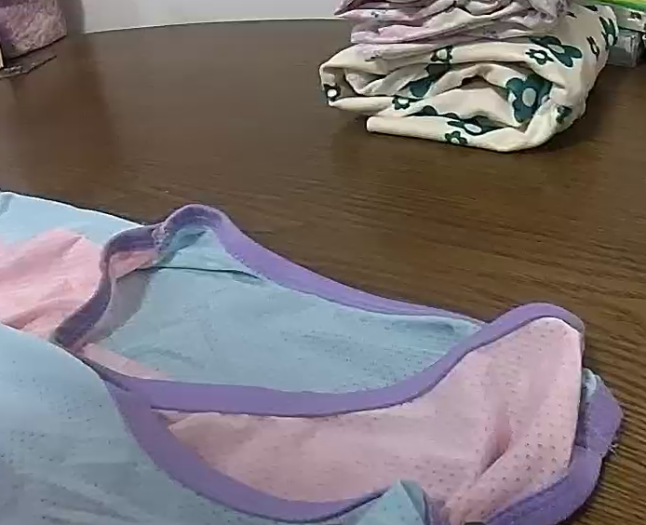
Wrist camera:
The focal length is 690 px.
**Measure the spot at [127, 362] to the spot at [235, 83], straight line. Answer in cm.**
31.5 cm

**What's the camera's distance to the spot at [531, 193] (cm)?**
30.8 cm

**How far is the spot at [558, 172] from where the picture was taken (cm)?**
32.2 cm

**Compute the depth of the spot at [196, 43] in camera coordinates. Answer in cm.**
65.9 cm

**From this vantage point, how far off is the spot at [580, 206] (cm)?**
29.3 cm

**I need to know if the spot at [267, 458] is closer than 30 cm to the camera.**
Yep

